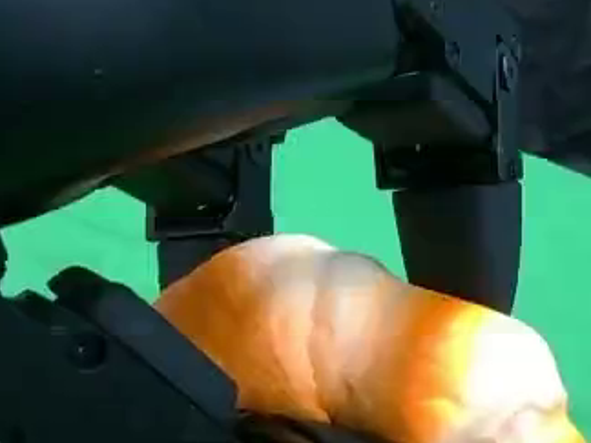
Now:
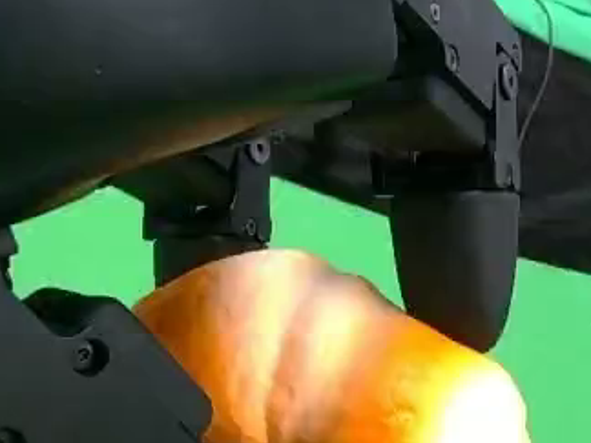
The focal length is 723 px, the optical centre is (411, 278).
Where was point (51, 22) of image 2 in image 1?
on the gripper
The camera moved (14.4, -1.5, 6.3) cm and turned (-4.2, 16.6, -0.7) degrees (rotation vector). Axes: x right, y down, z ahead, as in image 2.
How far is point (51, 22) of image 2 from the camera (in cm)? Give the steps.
In image 1: it moves with the camera, so can't triangulate
Estimated depth ≈ 5.7 cm
